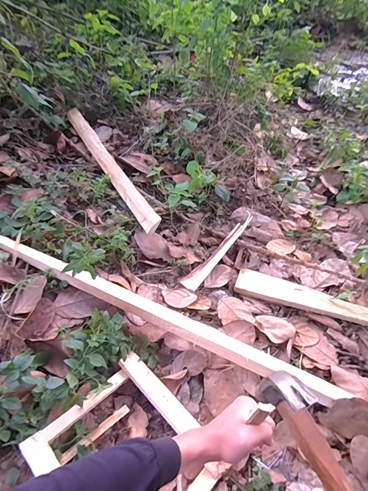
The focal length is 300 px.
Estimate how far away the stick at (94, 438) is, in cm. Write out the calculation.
Endpoints: (60, 463), (128, 407)
Physical size ~ 16.8 cm
Apparent size = sqrt((128 - 60)**2 + (463 - 407)**2) = 88 px
Distance = focal length * physical size / apparent size = 300 * 16.8 / 88 = 57.3 cm
